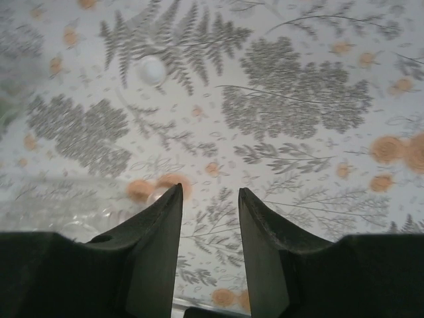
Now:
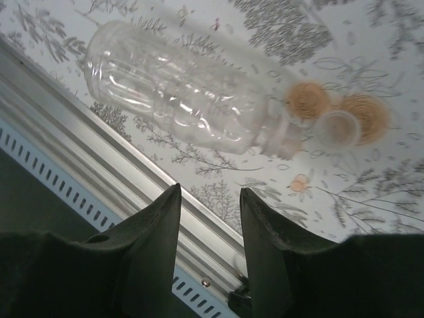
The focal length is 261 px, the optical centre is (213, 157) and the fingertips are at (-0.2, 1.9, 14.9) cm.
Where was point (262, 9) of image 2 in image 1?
[85, 154]
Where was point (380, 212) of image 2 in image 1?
[222, 233]
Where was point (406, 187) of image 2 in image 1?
[224, 212]
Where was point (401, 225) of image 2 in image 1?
[238, 235]
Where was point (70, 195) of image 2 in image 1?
out of view
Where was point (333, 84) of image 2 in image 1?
[147, 175]
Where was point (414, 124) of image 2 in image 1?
[202, 177]
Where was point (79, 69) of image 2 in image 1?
out of view
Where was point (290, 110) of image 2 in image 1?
[134, 200]
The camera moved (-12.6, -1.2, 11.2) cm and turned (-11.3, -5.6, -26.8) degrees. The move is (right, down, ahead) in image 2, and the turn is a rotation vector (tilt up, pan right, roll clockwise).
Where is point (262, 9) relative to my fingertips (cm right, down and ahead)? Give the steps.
In image 1: (85, 154)
Lens distortion: small
Without the rotation = (85, 154) rotated by (11.3, 5.6, 26.8) degrees = (137, 52)
Disparity in x = 137 - 262 = -125 px
Pixels from centre = 137 - 213 = -76 px
Depth = (focal length * move right - pixels from centre * move ahead) / disparity = (261 * (-12.6) - (-76) * 11.2) / (-125) = (-3288.6 - (-851.2)) / (-125) = -2437.4 / (-125) = 19.5 cm
Right of the camera = (x - centre x) * depth / focal length = (262 - 213) * 19.5 / 261 = 3.7 cm
Down from the camera = (y - centre y) * depth / focal length = (9 - 157) * 19.5 / 261 = -11.1 cm
Offset = (right, down, depth) - fingertips = (3.7, -11.1, 19.5) - (-0.2, 1.9, 14.9) = (3.9, -13.0, 4.6) cm
Would closing now pinch that exact spot? no
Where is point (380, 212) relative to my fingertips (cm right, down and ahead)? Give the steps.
In image 1: (222, 233)
Lens distortion: small
Without the rotation = (222, 233) rotated by (11.3, 5.6, 26.8) degrees = (224, 183)
Disparity in x = 224 - 380 = -156 px
Pixels from centre = 224 - 213 = 11 px
Depth = (focal length * move right - pixels from centre * move ahead) / disparity = (261 * (-12.6) - 11 * 11.2) / (-156) = (-3288.6 - 123.2) / (-156) = -3411.8 / (-156) = 21.9 cm
Right of the camera: about 14.2 cm
Down from the camera: about 4.7 cm
Offset = (right, down, depth) - fingertips = (14.2, 4.7, 21.9) - (-0.2, 1.9, 14.9) = (14.4, 2.8, 7.0) cm
Would closing now pinch that exact spot? no
